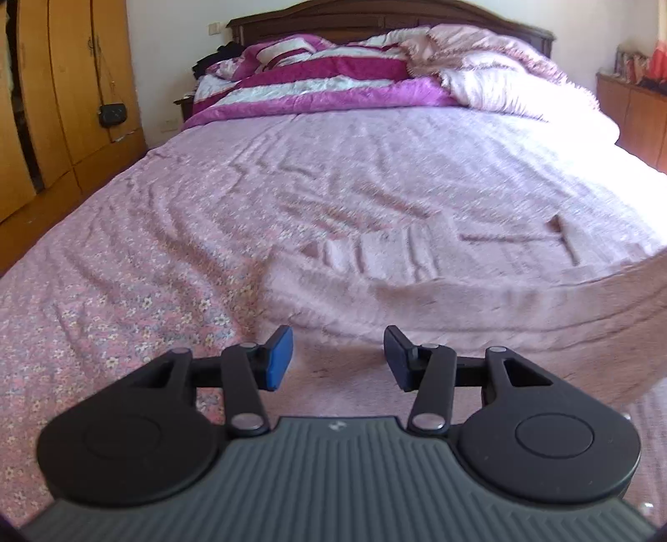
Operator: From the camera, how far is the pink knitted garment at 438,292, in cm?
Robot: about 20.7 centimetres
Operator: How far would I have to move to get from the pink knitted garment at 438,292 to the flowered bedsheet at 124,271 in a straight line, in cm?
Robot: about 31.4 centimetres
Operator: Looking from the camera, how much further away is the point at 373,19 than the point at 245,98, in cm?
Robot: about 26.5 centimetres
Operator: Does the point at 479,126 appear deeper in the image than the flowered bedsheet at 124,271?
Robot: yes
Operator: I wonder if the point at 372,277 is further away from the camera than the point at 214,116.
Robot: no
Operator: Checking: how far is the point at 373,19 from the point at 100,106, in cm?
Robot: about 193.1 centimetres
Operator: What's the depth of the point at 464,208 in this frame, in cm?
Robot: about 34.3 centimetres
